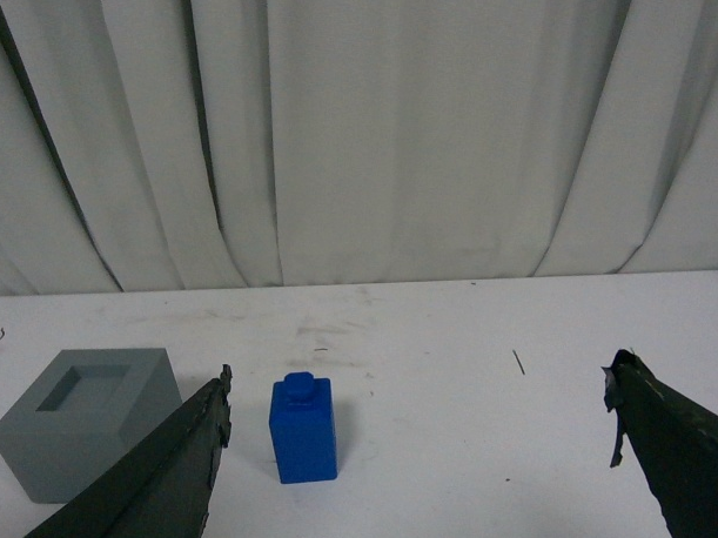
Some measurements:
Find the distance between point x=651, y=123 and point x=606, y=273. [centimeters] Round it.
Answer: They're about 21 cm apart.
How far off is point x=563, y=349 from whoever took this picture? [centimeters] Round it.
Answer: Maybe 50 cm.
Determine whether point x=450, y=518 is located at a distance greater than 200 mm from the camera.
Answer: yes
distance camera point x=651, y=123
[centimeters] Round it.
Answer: I'd say 50 cm.
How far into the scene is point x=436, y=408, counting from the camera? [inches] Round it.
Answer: Approximately 17 in.
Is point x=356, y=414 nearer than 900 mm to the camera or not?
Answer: yes
